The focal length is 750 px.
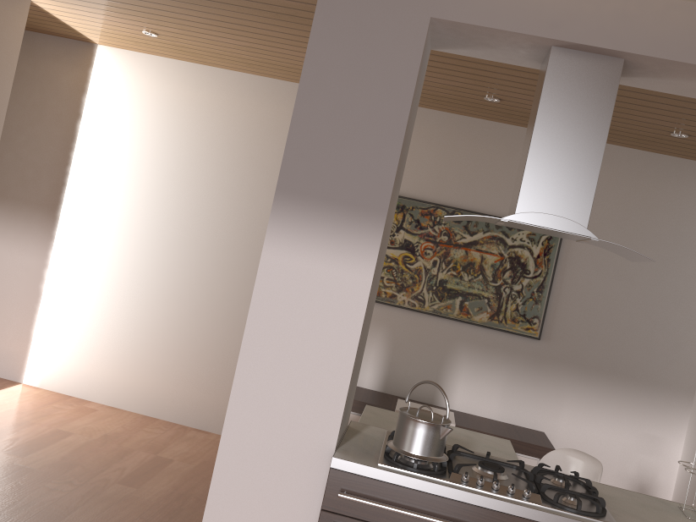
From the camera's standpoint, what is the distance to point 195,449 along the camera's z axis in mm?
5180

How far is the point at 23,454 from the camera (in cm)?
438

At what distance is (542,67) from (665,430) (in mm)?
3508

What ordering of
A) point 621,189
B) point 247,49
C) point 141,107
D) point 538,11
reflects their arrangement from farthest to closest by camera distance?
point 141,107 → point 621,189 → point 247,49 → point 538,11

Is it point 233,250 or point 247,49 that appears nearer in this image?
point 247,49

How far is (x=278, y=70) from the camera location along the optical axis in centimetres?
529

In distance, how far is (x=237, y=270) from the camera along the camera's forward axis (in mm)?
5637

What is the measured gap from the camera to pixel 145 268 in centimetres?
572

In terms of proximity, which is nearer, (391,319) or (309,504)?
(309,504)

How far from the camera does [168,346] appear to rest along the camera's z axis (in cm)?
570

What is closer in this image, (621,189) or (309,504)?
(309,504)

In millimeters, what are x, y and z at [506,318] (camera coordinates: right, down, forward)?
(1133, 411, 5402)

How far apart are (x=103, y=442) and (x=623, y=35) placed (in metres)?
3.99

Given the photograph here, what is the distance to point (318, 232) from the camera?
2600 mm

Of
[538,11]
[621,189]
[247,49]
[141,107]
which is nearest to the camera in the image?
[538,11]

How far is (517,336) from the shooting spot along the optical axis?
541cm

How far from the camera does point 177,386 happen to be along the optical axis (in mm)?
5689

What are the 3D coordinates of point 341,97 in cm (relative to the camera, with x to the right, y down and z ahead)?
(-2, -57, 259)

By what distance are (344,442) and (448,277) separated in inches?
113

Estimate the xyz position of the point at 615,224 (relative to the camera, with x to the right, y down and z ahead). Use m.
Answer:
(1.89, -0.26, 5.33)

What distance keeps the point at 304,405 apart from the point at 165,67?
3890 millimetres

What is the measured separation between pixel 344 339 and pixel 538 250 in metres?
3.13

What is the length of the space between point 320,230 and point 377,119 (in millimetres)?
431
